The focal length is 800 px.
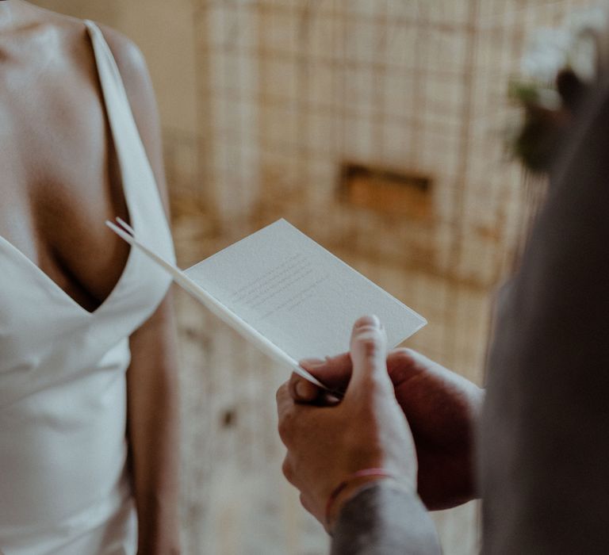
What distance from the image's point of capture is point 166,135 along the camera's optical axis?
10.0ft

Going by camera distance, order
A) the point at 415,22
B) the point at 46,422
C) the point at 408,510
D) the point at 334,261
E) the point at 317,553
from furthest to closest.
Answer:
1. the point at 415,22
2. the point at 317,553
3. the point at 46,422
4. the point at 334,261
5. the point at 408,510

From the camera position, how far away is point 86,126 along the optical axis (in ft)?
2.96

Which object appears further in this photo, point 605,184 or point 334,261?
point 334,261

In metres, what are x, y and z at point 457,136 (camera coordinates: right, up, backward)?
(0.55, 0.51, -2.88)

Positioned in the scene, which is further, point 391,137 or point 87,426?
point 391,137

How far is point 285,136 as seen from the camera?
3.18m

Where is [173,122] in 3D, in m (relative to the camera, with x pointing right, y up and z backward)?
(-0.50, 0.59, -3.05)

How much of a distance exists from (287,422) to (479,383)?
5.84ft

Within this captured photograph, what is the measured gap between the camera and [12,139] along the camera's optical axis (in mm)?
839

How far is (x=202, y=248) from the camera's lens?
2889mm

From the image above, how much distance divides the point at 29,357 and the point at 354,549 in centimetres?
47

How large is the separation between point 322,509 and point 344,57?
2.55 meters

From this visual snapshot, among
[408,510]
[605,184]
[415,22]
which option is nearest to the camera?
[605,184]

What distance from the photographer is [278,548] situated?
1805mm

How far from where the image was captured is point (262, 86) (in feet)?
10.2

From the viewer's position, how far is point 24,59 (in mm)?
868

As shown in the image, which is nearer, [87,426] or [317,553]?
[87,426]

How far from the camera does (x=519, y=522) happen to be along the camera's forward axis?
316 mm

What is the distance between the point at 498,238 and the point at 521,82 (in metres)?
1.43

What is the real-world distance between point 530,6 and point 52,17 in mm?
2084

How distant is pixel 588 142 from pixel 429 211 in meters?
2.76

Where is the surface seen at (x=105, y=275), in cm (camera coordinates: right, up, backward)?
(-23, 0, -90)
